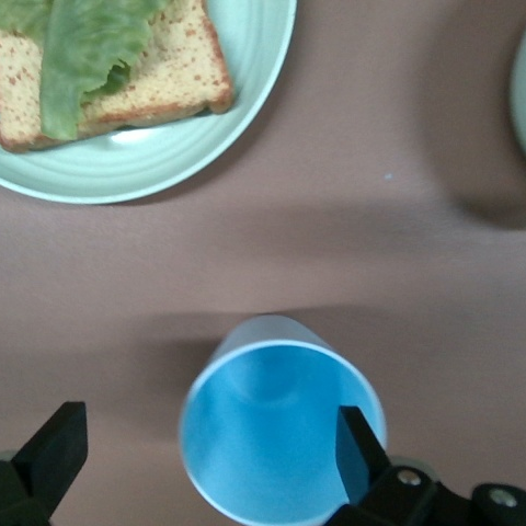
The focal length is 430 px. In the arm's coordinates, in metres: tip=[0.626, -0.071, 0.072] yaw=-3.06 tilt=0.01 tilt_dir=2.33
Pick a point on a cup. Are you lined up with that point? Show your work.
Cup: pixel (259, 419)
Spot straight below the gripper: (220, 366)
Error right in the image ~ 0.021 m
Error up in the image ~ -0.028 m
Image right, in the arm's axes = (cos(yaw), sin(yaw)) = (cos(-3.06), sin(-3.06)) = (-0.997, -0.082)
Image up, in the arm's axes = (-sin(yaw), cos(yaw)) = (0.082, -0.997)
Move = error right * image right + error up * image up = 0.021 * (-0.997, -0.082) + (-0.028) * (0.082, -0.997) = (-0.023, 0.026) m
Target = tip + move = (0.626, -0.071) + (-0.023, 0.026) = (0.603, -0.045) m
Length of the move = sqrt((-0.023)**2 + 0.026**2) = 0.035 m
Lined up (within 0.02 m)? 0.035 >= 0.02, so no
